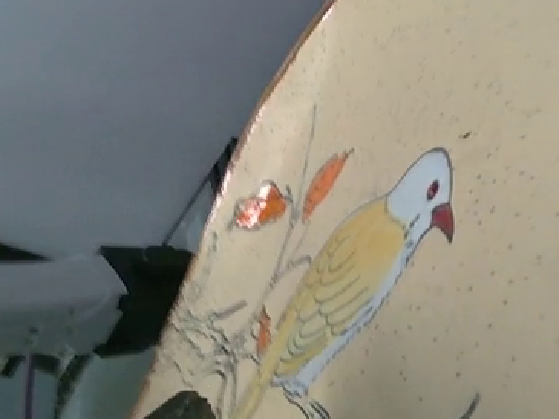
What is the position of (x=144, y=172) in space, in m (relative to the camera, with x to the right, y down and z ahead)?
(-0.178, -0.050, 0.831)

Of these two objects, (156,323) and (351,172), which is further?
(156,323)

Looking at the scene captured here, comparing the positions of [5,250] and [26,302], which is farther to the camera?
[5,250]

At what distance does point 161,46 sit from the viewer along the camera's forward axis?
74.0cm

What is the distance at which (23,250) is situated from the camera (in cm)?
86.4

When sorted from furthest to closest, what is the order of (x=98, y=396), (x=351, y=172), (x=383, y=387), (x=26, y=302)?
(x=98, y=396), (x=26, y=302), (x=351, y=172), (x=383, y=387)

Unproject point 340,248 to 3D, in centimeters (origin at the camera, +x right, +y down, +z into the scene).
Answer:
(1.3, 0.8, 12.5)

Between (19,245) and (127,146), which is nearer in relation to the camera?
(127,146)

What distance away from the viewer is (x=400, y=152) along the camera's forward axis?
11.0 cm

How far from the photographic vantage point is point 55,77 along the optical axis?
0.740 metres

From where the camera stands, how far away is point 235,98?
0.792 metres

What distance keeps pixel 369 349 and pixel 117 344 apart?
424 mm

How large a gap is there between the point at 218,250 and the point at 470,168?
0.138m

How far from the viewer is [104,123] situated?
78.2cm

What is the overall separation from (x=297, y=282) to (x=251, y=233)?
0.170 feet

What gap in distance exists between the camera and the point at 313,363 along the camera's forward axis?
0.384 feet

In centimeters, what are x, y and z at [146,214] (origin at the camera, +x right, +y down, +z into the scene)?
(-18.4, 0.7, 86.9)

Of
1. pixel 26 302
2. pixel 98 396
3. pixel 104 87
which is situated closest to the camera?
pixel 26 302

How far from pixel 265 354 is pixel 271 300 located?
1.8cm

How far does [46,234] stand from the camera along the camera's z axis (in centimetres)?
85.7

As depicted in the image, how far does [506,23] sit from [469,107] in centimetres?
1.3

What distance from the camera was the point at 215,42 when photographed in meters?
0.746

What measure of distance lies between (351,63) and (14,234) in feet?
2.603
